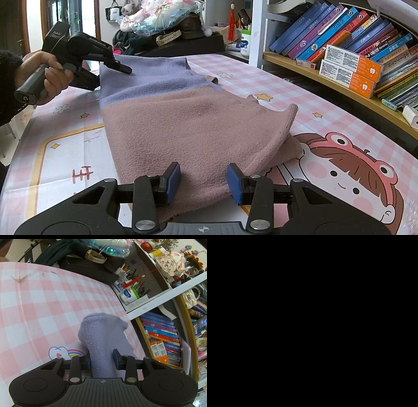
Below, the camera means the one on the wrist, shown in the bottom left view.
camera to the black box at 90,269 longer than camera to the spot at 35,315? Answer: yes
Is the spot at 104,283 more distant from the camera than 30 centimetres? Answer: yes
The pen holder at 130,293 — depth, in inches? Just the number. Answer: 20.3
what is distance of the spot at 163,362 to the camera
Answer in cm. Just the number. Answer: 49.7
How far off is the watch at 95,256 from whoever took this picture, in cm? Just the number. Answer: 32.8
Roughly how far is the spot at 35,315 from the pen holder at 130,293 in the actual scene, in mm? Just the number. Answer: 513
